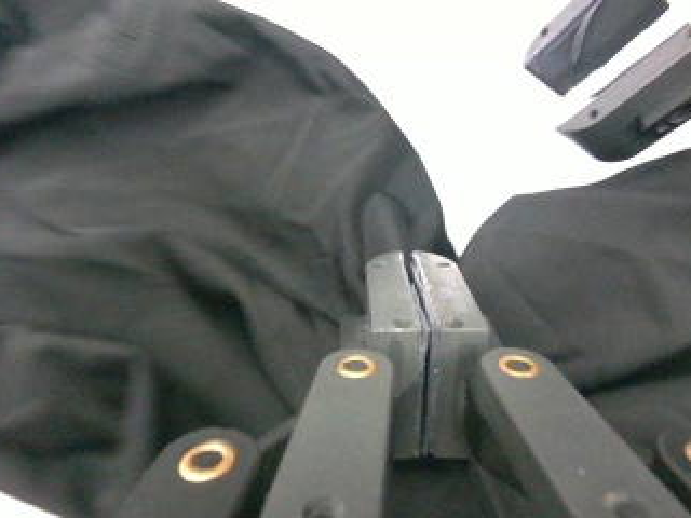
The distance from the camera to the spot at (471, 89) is 7.7 in.
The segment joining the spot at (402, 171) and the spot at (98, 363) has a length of 4.5 in.
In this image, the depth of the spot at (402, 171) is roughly 6.7 in.
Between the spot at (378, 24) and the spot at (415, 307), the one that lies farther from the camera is the spot at (378, 24).
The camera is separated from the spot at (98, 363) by 4.9 in.
